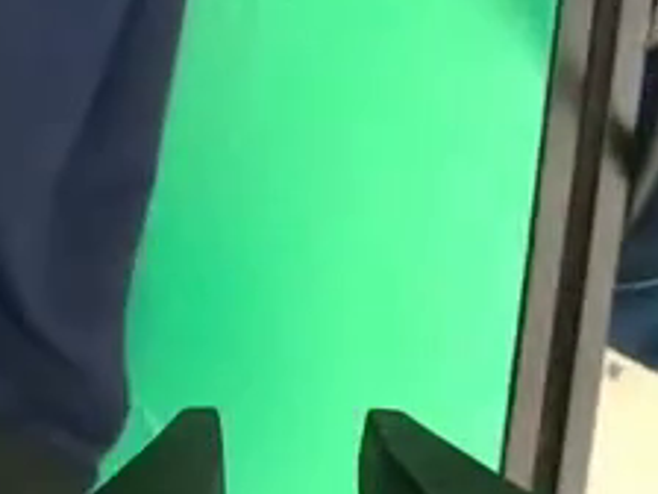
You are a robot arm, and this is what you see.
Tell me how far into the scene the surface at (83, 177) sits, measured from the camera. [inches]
6.0 inches

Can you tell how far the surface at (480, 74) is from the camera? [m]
0.185 metres

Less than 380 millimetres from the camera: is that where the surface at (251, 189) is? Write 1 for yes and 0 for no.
1

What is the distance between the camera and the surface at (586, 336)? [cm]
20.0 centimetres

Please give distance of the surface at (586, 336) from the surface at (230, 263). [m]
0.077 metres

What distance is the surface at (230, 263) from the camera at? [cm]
16.8 centimetres

